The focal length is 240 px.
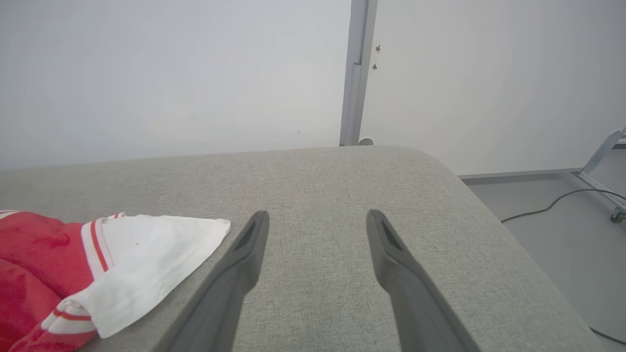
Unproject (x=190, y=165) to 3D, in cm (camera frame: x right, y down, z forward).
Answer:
(-18.7, -1.4, 36.5)

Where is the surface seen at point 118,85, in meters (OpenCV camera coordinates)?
(-0.384, -0.174, 0.460)

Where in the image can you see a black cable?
(548, 208)

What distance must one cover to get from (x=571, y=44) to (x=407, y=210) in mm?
718

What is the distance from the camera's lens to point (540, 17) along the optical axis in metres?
0.53

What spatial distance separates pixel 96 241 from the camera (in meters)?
0.21

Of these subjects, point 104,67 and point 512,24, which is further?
point 512,24

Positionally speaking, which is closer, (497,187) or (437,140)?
(437,140)

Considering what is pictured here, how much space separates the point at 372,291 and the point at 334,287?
0.03 meters

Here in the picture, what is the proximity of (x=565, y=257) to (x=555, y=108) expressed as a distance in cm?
42.8

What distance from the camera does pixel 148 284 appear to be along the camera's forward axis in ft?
0.66

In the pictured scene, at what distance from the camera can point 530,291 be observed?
223 mm

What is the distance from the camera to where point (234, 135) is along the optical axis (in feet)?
1.83

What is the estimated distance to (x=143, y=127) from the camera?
1.688ft

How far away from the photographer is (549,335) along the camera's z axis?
0.622ft

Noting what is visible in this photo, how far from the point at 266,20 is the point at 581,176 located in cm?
121.9

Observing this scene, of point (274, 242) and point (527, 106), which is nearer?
point (274, 242)

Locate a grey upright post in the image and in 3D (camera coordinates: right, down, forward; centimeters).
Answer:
(354, 74), at (9.5, -22.6, 54.1)

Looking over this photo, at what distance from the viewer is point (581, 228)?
2.269ft
